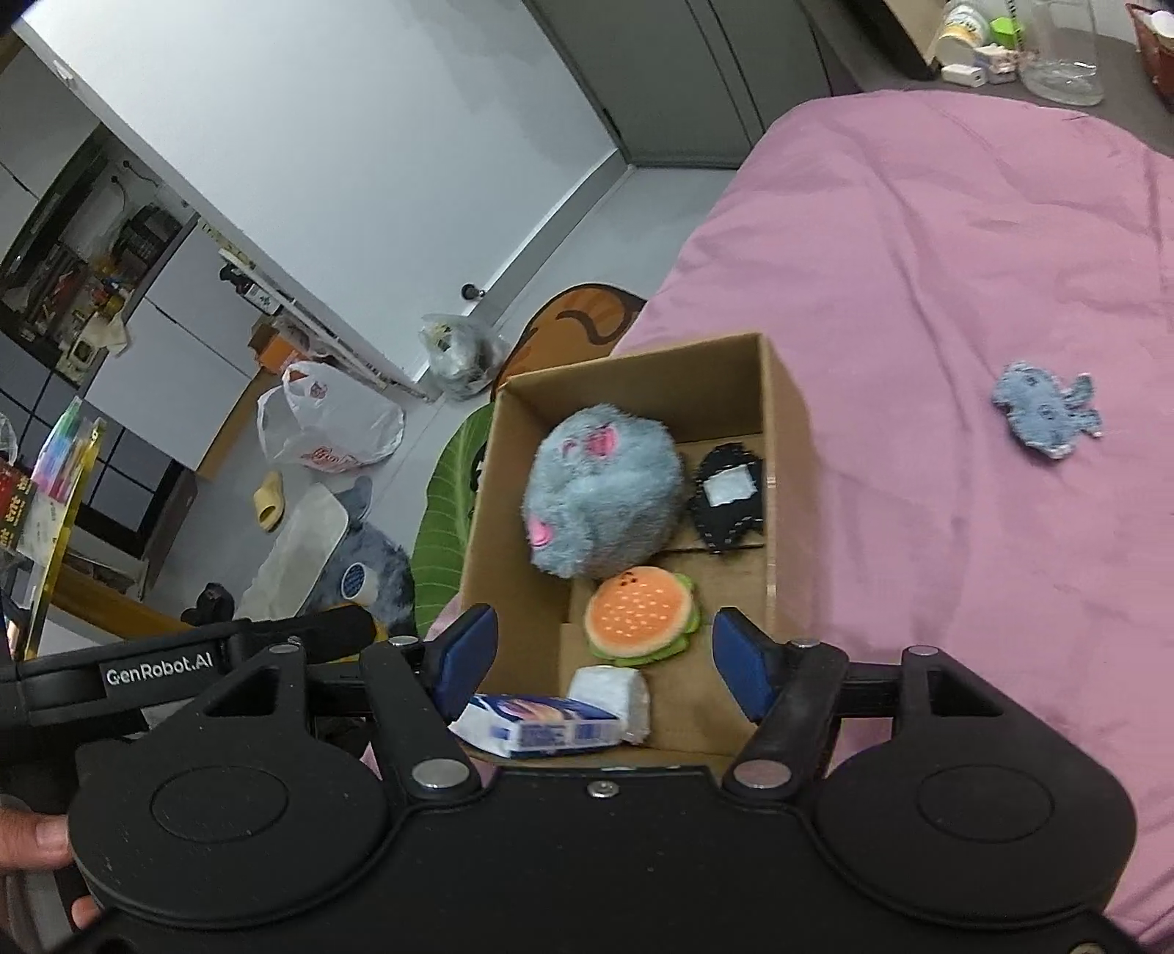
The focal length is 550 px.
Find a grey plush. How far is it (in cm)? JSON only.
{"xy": [598, 500], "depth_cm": 26.2}
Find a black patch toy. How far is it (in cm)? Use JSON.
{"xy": [726, 496], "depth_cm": 28.3}
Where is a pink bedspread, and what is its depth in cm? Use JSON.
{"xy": [954, 256], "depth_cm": 29.8}
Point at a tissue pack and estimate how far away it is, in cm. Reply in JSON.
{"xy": [540, 723], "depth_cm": 21.4}
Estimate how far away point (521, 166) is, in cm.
122.1
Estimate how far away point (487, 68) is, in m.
1.03
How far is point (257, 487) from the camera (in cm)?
162.5
